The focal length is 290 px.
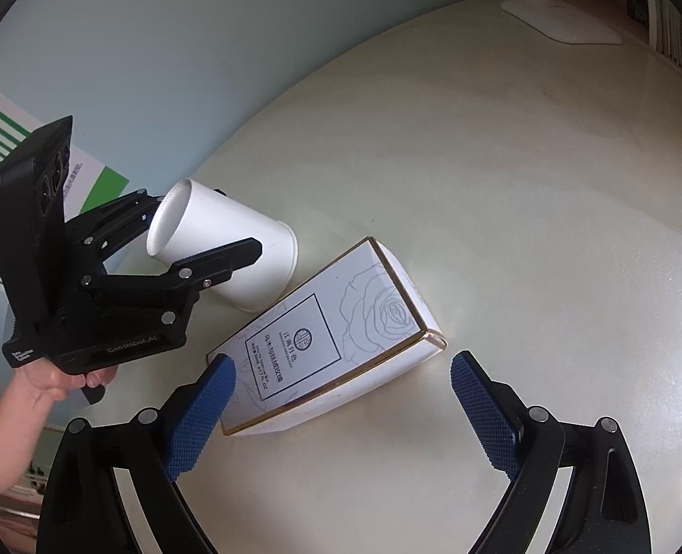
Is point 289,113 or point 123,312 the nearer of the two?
point 123,312

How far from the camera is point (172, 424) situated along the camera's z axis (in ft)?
0.207

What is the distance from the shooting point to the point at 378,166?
0.625 feet

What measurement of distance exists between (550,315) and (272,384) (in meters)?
0.133

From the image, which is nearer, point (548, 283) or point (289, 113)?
point (548, 283)

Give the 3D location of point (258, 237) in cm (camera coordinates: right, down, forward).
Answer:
(-5.0, -2.4, 16.7)

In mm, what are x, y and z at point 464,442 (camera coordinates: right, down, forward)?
(58, 78, 109)

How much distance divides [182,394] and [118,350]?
4.2 centimetres

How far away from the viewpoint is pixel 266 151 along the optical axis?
0.893 feet

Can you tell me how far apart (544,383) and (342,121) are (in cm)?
24.6

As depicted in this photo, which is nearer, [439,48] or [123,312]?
[123,312]

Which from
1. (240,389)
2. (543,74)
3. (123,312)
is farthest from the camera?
(543,74)

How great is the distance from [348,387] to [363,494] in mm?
73

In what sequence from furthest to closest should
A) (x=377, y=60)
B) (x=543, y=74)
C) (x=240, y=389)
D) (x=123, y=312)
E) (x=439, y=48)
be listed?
(x=377, y=60) > (x=439, y=48) > (x=543, y=74) > (x=240, y=389) > (x=123, y=312)

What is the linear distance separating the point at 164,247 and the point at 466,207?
0.564 ft

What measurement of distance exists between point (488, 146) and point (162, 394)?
349 millimetres

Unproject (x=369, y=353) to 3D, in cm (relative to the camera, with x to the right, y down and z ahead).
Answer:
(1.0, 2.7, 10.0)

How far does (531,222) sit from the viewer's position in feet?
0.417

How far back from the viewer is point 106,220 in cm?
14.2

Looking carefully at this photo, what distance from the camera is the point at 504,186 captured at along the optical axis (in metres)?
0.141

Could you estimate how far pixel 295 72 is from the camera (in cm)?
30.0

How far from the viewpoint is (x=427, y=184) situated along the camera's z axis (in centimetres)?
16.7

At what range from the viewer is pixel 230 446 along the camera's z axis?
0.560 feet
